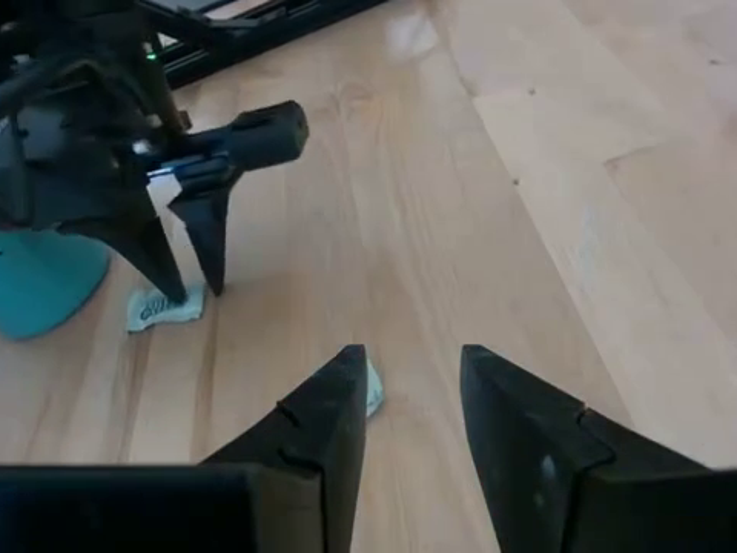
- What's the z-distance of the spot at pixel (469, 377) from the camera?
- 0.098 m
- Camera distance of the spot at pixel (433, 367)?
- 0.229 m
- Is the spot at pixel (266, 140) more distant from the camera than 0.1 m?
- Yes
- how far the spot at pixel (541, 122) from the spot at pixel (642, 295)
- 0.138 m
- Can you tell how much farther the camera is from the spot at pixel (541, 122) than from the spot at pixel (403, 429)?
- 0.091 m
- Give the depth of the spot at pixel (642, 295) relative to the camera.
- 0.218 m
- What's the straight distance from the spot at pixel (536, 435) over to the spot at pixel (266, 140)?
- 0.212 m
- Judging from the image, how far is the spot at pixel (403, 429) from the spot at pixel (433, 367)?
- 0.031 m
